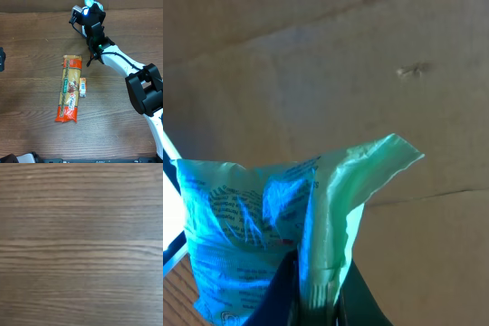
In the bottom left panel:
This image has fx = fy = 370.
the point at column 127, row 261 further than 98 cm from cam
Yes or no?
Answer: no
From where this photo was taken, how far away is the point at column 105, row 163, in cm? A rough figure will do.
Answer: around 43 cm
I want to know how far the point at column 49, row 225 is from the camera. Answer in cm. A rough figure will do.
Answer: around 44 cm
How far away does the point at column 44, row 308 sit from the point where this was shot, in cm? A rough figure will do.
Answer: around 43 cm
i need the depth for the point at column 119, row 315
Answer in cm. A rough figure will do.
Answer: around 42 cm
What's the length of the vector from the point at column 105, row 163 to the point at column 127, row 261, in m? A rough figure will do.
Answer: around 0.12 m
